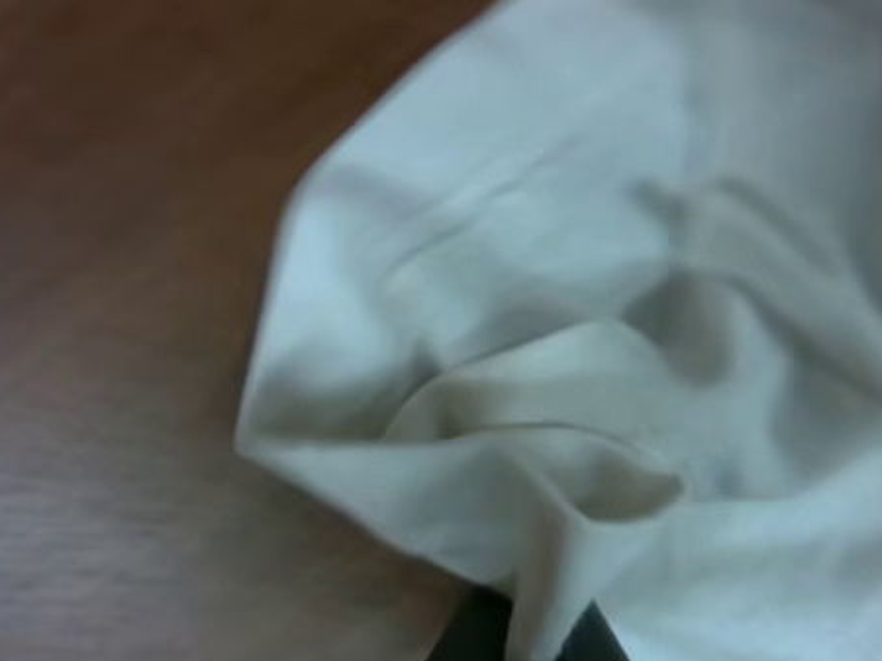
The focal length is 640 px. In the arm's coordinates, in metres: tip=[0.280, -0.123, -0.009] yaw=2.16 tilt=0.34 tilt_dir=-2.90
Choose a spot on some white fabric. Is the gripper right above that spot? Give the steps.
White fabric: at (706, 363)
Where the gripper would land: (531, 565)
Error right in the picture ≈ 0.027 m
Error up in the picture ≈ 0.032 m
Picture right, in the arm's axes = (cos(yaw), sin(yaw)) = (cos(2.16), sin(2.16)) = (-0.556, 0.831)
Picture up, in the arm's axes = (-sin(yaw), cos(yaw)) = (-0.831, -0.556)
Move = error right × picture right + error up × picture up = 0.027 × (-0.556, 0.831) + 0.032 × (-0.831, -0.556) = (-0.042, 0.005) m
New position = tip + move = (0.280, -0.123) + (-0.042, 0.005) = (0.238, -0.118) m
Distance to move = √((-0.042)² + 0.005²) = 0.042 m
Lined up (within 0.02 m)? 0.042 ≥ 0.02, so no
